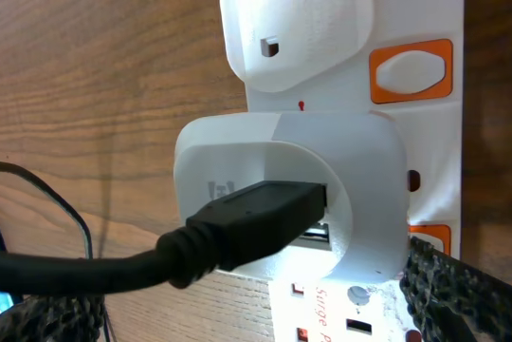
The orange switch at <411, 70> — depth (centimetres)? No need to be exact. about 8 centimetres
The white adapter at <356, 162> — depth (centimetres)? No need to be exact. about 7 centimetres
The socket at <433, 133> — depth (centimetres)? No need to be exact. about 9 centimetres
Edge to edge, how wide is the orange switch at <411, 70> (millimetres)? about 15 millimetres
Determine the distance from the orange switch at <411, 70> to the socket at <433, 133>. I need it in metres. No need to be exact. about 0.02 metres
